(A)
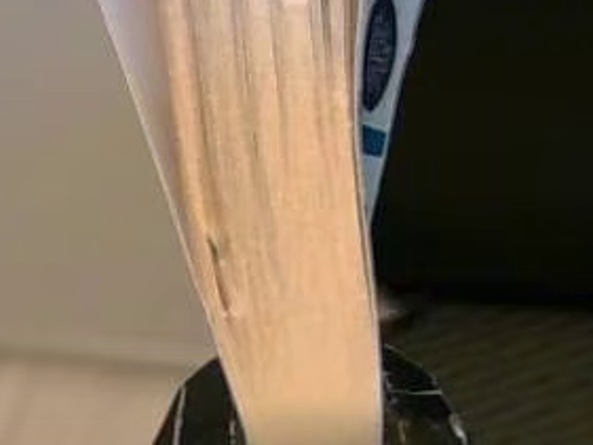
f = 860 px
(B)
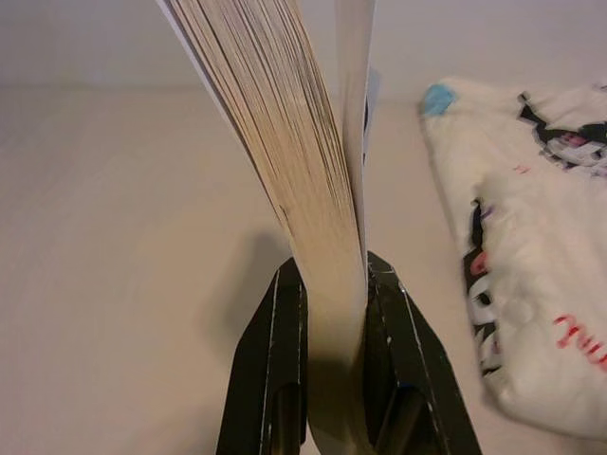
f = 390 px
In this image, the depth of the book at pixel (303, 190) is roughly 2.9 inches.
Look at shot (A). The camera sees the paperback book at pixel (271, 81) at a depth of 3.3 inches.
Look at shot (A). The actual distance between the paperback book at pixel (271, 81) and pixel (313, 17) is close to 0.3 inches.
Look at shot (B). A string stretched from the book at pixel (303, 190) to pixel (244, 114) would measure 0.7 inches.
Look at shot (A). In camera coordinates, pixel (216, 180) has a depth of 3.2 inches.
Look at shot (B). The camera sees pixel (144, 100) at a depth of 33.1 inches.
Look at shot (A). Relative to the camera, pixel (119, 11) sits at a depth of 3.3 inches.
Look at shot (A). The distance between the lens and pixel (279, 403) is 3.1 inches.
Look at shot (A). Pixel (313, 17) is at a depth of 3.3 inches.
